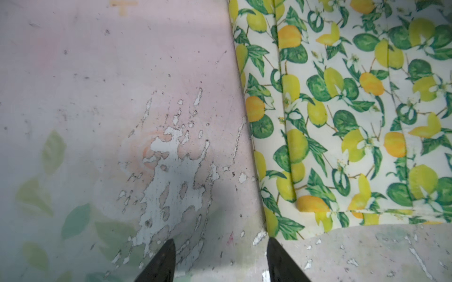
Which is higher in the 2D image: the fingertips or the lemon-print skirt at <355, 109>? the lemon-print skirt at <355, 109>
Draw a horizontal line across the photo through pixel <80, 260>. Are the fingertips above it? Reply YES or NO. YES
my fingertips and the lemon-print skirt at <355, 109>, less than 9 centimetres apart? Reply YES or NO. NO
